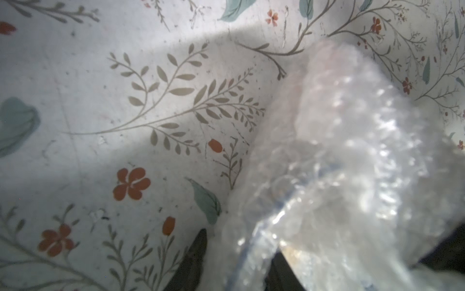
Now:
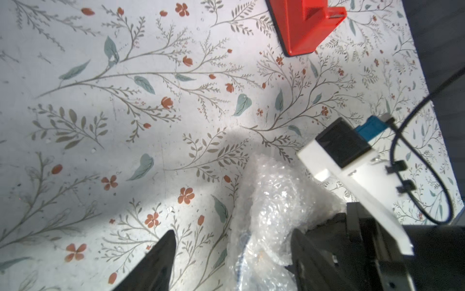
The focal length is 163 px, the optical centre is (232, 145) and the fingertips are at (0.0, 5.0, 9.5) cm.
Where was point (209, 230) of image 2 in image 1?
[187, 241]
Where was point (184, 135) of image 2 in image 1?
[113, 58]
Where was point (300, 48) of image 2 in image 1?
out of view
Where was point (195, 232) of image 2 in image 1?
[160, 248]
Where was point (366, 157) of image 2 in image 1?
out of view
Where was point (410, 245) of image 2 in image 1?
out of view
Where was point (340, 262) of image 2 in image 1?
out of view
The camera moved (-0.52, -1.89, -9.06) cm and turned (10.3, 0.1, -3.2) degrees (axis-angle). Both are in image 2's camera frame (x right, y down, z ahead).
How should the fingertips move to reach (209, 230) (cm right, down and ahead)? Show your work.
Same point in image 1: (187, 241)
Lens distortion: small
Corrected for the turn = (187, 241) rotated by (-10.3, -0.1, 3.2) degrees = (174, 282)
Disparity in y = 282 - 230 = 52 px
Pixels from centre = 282 - 145 = 137 px
Depth = (focal length · move down - pixels from centre · move ahead) / disparity = (163 · (-1.89) - 137 · (-9.06)) / 52 = (-308.07 - (-1241.22)) / 52 = 933.15 / 52 = 17.9 cm
Right of the camera ≈ -2.5 cm
Down from the camera ≈ 8.8 cm
From the fingertips = (right, down, depth) - fingertips = (-2.5, 8.8, 17.9) - (0.0, 5.0, 9.5) = (-2.5, 3.8, 8.4) cm
If I closed now, would that point be between the fingertips? no
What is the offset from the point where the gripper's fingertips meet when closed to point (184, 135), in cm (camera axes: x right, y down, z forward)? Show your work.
Same point in image 1: (113, 58)
Lens distortion: small
Corrected for the turn = (113, 58) rotated by (-10.3, -0.1, 3.2) degrees = (126, 87)
Disparity in x = 126 - 184 = -58 px
Pixels from centre = 126 - 232 = -106 px
Depth = (focal length · move right - pixels from centre · move ahead) / disparity = (163 · (-0.52) - (-106) · (-9.06)) / (-58) = (-84.76 - 960.36) / (-58) = -1045.12 / (-58) = 18.0 cm
Right of the camera ≈ -5.2 cm
Down from the camera ≈ -0.9 cm
From the fingertips = (right, down, depth) - fingertips = (-5.2, -0.9, 18.0) - (0.0, 5.0, 9.5) = (-5.2, -5.9, 8.5) cm
If I closed now, would that point be between the fingertips? no
